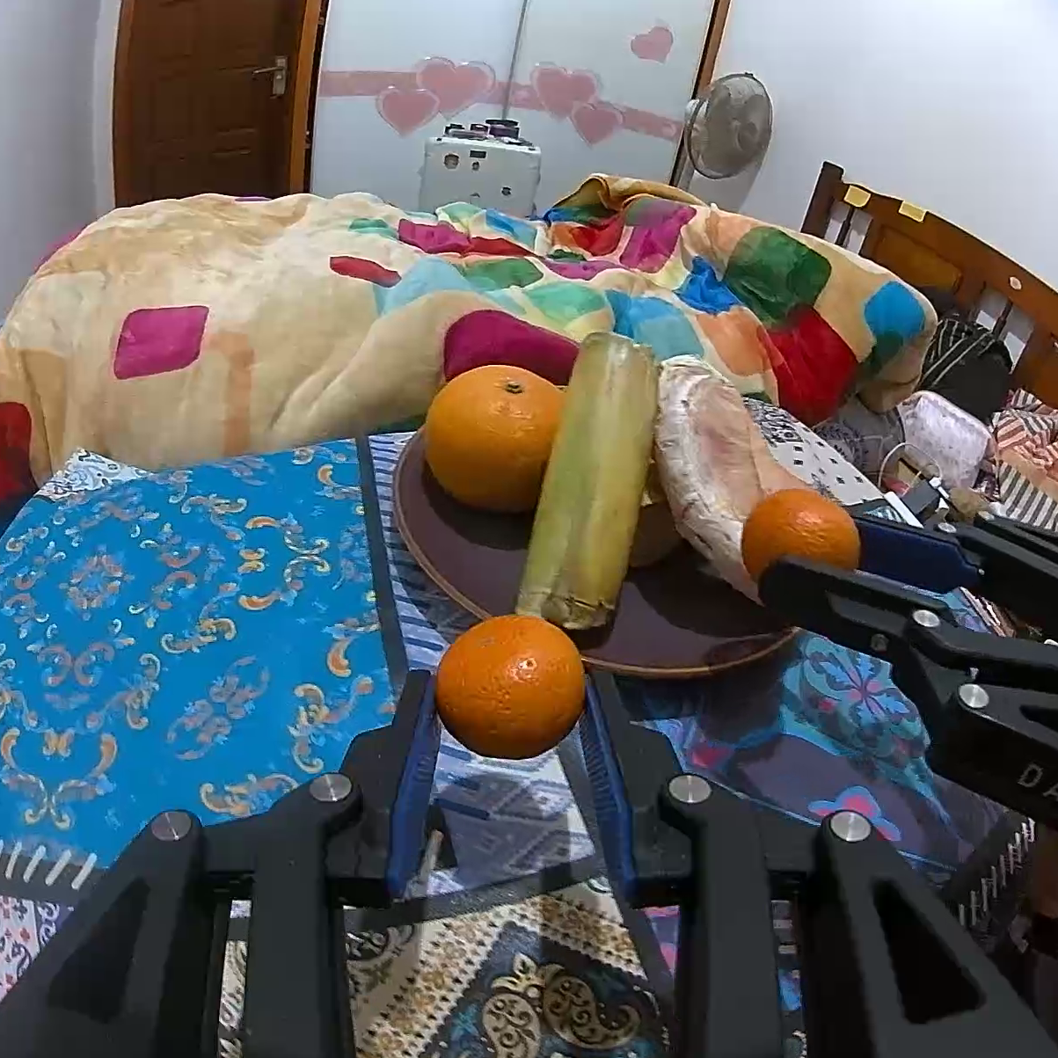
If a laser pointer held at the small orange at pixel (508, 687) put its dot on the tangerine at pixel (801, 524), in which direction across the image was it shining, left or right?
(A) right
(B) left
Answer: (A) right
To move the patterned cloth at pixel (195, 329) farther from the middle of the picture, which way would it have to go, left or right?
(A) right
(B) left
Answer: (B) left
